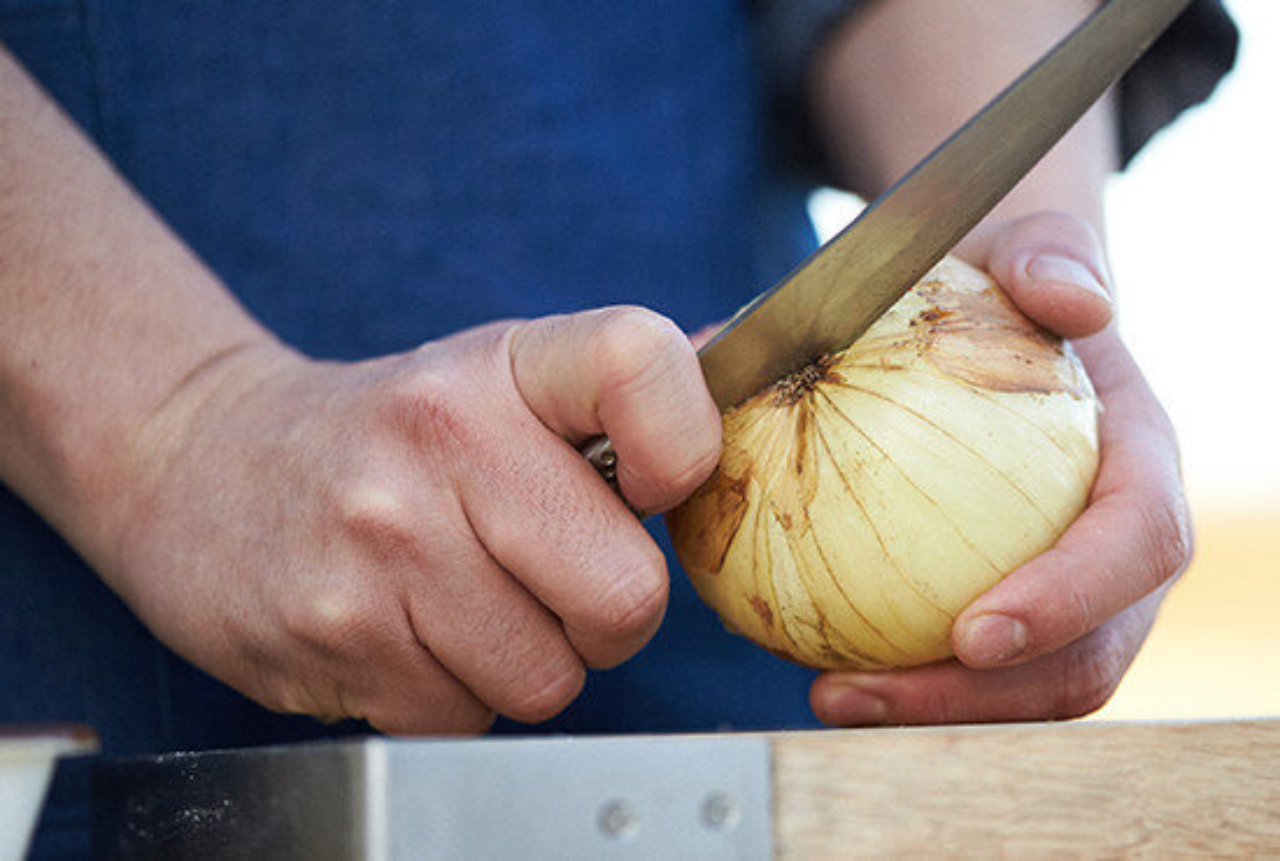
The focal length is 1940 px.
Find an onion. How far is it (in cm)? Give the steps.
Pixel: (892, 482)
Edges: (724, 617), (1064, 343)
Apparent size = √((1064 − 724)² + (617 − 343)²) = 437 px
Actual size ≈ 8.6 cm
Depth = focal length × actual size / apparent size = 1940 × 8.6 / 437 = 38.2 cm
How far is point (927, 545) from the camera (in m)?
0.373
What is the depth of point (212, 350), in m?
0.408
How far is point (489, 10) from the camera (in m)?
0.505
